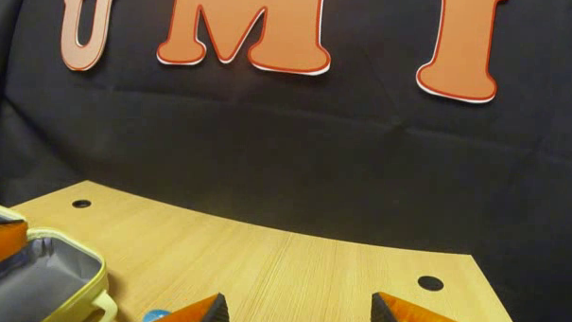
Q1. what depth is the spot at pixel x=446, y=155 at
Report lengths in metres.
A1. 0.524 metres

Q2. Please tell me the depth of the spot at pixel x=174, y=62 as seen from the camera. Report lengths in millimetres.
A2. 585 millimetres

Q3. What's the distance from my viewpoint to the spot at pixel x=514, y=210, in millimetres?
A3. 518 millimetres

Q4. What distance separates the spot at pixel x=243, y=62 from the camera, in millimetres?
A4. 553 millimetres

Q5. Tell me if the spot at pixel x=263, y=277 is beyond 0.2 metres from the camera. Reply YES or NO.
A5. YES

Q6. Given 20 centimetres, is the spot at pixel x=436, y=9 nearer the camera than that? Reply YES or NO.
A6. NO

